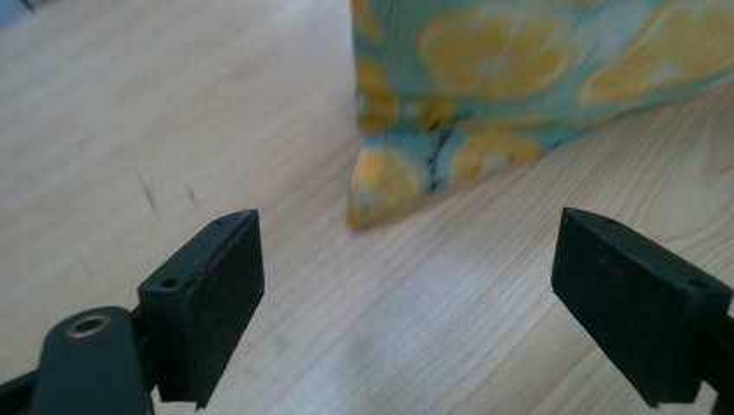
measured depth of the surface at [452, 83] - 167 mm.
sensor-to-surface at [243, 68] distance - 253 mm.
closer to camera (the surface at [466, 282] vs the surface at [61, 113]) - The surface at [466, 282].
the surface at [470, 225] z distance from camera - 172 mm.
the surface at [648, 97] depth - 175 mm.
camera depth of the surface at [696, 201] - 160 mm.
